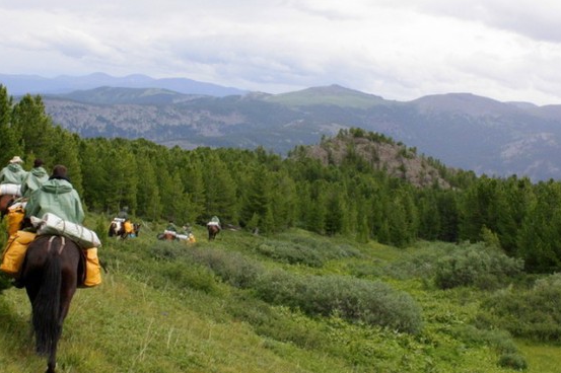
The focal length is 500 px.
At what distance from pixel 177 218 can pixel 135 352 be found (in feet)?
148

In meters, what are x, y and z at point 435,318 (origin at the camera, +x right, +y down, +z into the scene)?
(7.81, 6.71, 26.10)

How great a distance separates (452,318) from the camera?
86.5 feet

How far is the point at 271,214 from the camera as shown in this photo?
63121mm

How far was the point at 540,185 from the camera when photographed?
80.0m

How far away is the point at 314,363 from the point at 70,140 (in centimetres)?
3837

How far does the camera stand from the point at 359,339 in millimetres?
19974

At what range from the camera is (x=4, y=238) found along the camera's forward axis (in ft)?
24.8

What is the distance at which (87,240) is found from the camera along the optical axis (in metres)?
7.48

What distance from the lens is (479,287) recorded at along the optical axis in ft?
121

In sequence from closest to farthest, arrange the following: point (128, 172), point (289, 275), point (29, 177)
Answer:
point (29, 177) → point (289, 275) → point (128, 172)

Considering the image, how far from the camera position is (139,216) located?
57242 mm

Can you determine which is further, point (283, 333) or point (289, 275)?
point (289, 275)

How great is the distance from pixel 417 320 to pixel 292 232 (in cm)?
4425

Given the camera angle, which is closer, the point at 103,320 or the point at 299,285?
the point at 103,320

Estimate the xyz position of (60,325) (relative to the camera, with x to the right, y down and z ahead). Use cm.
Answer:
(-321, 204, 708)

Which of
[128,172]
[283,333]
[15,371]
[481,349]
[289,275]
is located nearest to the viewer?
[15,371]

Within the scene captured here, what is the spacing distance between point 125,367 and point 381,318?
624 inches

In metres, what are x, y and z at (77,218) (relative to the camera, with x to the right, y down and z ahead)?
(-3.24, 0.51, 7.76)

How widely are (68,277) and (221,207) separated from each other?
56562mm

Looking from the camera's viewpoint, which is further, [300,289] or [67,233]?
[300,289]

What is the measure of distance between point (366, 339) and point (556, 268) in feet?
102

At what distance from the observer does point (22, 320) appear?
8.27 meters
